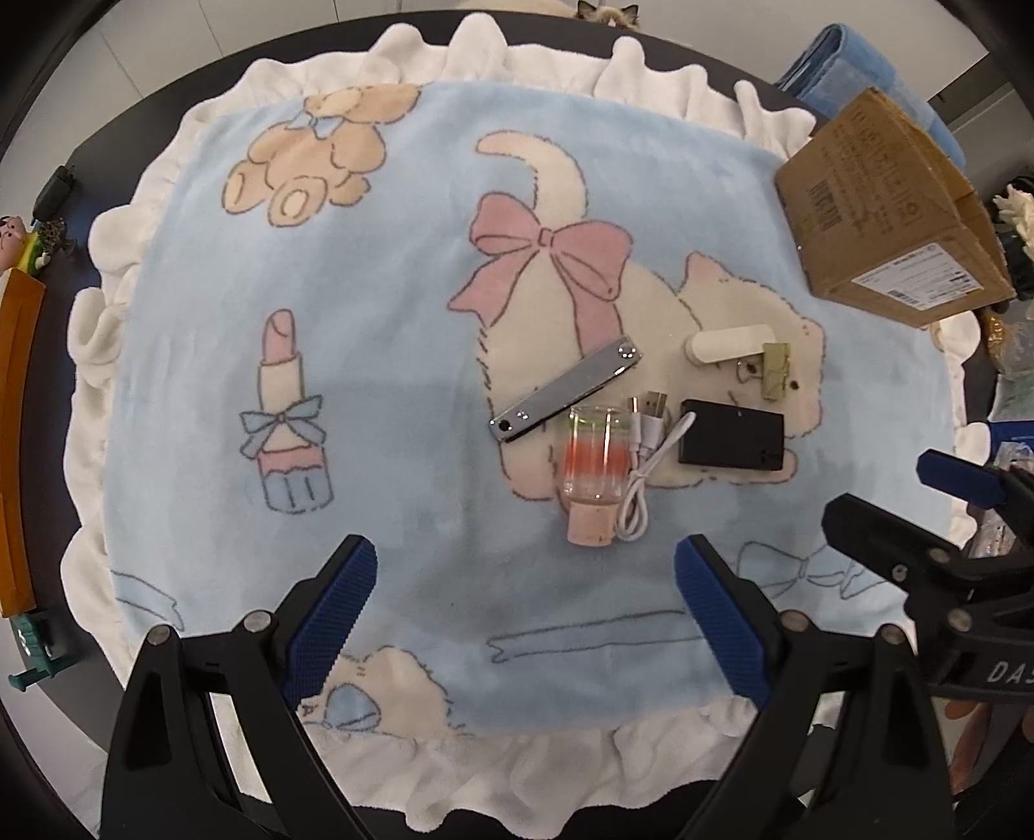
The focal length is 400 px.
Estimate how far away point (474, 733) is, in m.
0.16
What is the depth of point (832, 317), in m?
0.21
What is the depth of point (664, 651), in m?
0.18
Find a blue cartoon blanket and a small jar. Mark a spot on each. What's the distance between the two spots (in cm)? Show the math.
Blue cartoon blanket: pixel (368, 269), depth ≈ 17.6 cm
Small jar: pixel (598, 462), depth ≈ 17.6 cm
Gap across the image ≈ 14.6 cm
Depth gap = 17.6 - 17.6 = 0.0 cm
Total distance = sqrt(gap across the image^2 + depth gap^2) = sqrt(14.6^2 + 0.0^2) = 14.6 cm
